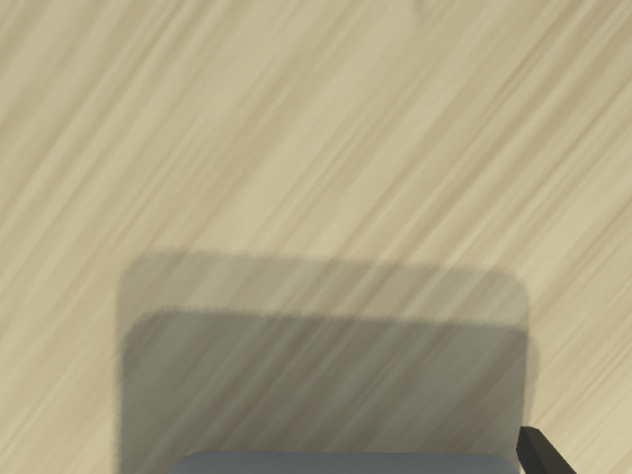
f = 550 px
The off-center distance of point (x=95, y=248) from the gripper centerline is 5 cm to the left.
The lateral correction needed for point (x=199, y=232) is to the left.
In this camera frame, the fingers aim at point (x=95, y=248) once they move up.
